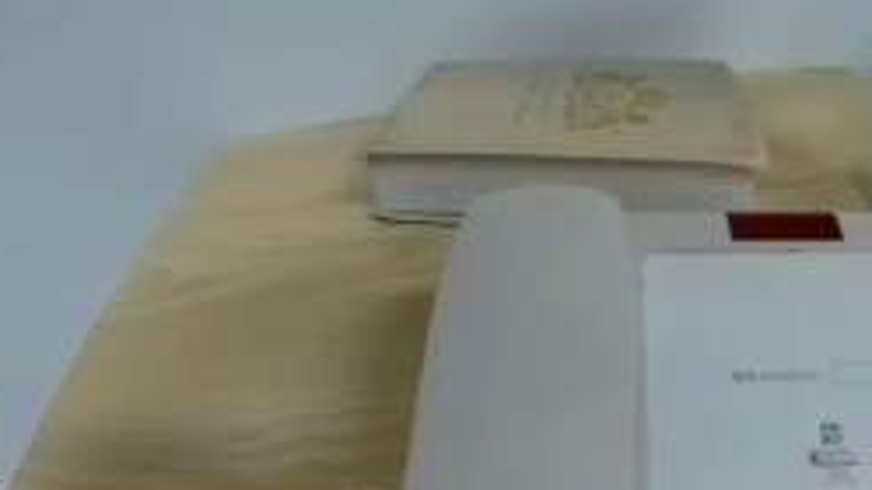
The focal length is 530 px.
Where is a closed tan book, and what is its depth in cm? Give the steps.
Location: (569, 131)
Endpoints: (364, 147), (756, 128)
Size in pixels = √((756 - 364)² + (147 - 128)²) = 392 px
Physical size ≈ 22.3 cm
Distance from the camera = focal length · physical size / size in pixels = 530 · 22.3 / 392 = 30.2 cm
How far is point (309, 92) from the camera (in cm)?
43.7
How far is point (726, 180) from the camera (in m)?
0.259
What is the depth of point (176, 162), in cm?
45.8
